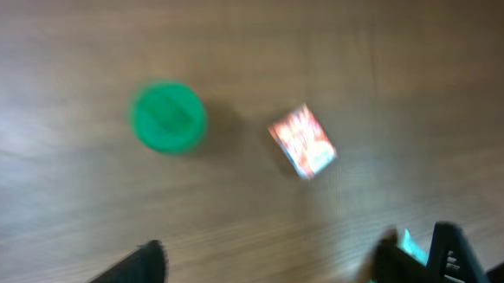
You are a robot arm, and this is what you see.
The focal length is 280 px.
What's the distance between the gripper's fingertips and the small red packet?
~26.1 cm.
